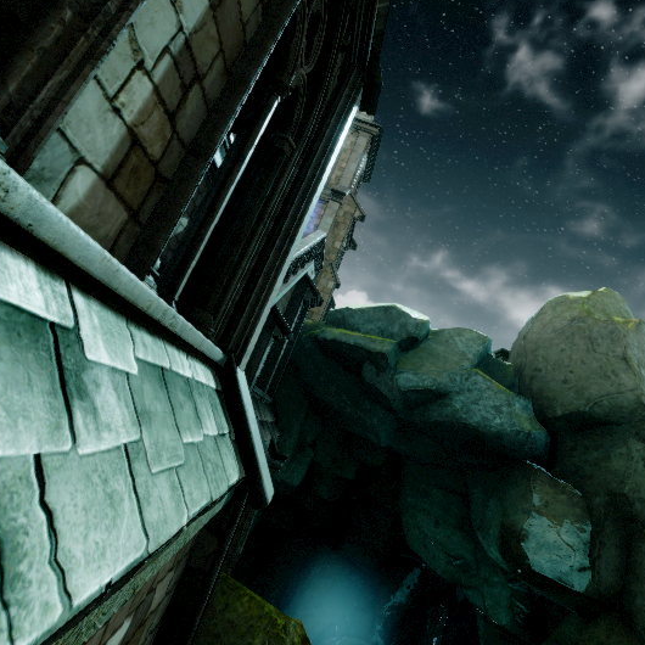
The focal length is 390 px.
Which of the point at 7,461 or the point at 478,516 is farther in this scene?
the point at 478,516

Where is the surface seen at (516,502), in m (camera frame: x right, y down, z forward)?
(6.03, 5.56, 12.05)

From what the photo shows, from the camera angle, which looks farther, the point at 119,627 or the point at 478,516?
the point at 478,516

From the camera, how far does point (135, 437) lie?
2.05 meters

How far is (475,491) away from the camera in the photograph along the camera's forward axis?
48.4 feet

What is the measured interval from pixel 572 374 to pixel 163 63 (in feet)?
43.4

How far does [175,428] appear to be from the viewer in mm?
2702

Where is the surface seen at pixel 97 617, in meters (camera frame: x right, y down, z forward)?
(-0.91, 1.19, 1.63)

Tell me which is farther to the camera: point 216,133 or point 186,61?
point 216,133

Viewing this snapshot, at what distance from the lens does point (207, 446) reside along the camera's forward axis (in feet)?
11.2

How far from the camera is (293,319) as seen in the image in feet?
44.9

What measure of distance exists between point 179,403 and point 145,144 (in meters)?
1.79

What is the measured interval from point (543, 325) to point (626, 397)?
11.3ft

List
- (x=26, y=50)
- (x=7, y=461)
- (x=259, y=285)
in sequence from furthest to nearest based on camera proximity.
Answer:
(x=259, y=285)
(x=26, y=50)
(x=7, y=461)

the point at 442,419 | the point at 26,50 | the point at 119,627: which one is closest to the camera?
the point at 26,50

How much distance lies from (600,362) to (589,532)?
15.6ft

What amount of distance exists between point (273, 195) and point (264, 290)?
1.25 m

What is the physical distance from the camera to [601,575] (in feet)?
34.3

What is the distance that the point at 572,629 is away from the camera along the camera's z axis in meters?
11.0

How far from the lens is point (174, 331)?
10.1 ft

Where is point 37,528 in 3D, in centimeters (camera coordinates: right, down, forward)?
(-85, 61, 119)

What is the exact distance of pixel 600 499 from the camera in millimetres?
10874

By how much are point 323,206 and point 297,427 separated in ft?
42.5
